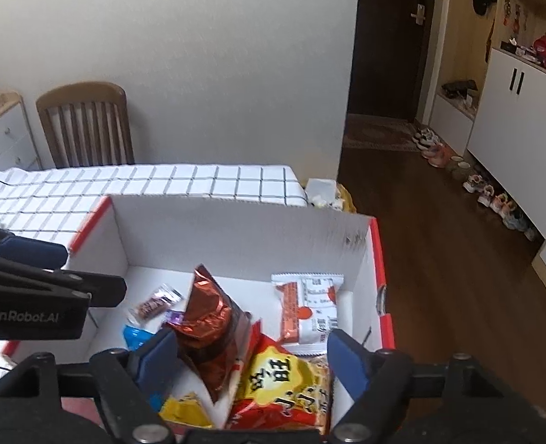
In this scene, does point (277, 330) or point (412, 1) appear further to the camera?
point (412, 1)

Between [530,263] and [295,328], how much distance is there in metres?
1.880

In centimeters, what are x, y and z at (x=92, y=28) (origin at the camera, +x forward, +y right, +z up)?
(94.6, -61.8, 70.7)

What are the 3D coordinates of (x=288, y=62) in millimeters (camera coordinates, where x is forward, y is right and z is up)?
(1104, 60, 559)

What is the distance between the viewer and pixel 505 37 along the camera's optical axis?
1.615 meters

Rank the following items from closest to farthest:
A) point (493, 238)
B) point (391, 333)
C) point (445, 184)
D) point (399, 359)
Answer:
1. point (399, 359)
2. point (391, 333)
3. point (493, 238)
4. point (445, 184)

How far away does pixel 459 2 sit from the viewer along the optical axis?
2.001 m

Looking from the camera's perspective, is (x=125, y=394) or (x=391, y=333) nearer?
(x=125, y=394)

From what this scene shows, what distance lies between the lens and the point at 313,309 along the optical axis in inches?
12.64

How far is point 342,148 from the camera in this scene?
93.29 inches

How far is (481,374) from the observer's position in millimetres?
74

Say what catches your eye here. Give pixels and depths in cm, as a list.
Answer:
- copper foil bag (214,315): 27.5 cm
- red-and-yellow bag (283,384): 22.6 cm
- wooden chair (86,124): 114.6 cm
- floor (445,206): 188.8 cm
- pink candy (157,303): 34.2 cm
- white-and-orange packet (309,306): 32.6 cm

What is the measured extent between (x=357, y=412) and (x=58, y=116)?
1.436 meters

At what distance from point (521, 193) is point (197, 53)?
1.828m

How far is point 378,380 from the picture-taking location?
76 millimetres

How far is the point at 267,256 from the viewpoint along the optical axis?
362 mm

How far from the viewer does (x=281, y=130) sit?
1.266 metres

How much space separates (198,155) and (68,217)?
0.872 metres
